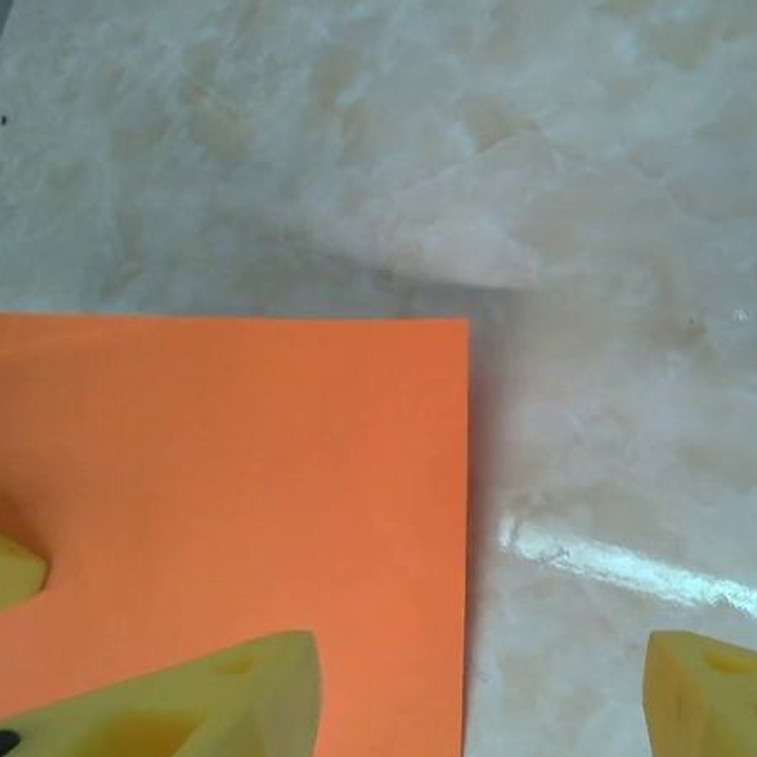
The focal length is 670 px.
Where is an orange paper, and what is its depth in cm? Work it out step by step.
Pixel: (226, 481)
Edges: (47, 557), (464, 564)
Apparent span = √((464 − 47)² + (564 − 557)²) = 417 px
Physical span ≈ 15.7 cm
Depth = focal length × physical span ÷ apparent span = 670 × 15.7 ÷ 417 = 25.2 cm
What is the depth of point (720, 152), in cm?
26.1
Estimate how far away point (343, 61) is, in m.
0.383
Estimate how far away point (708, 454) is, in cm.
23.7
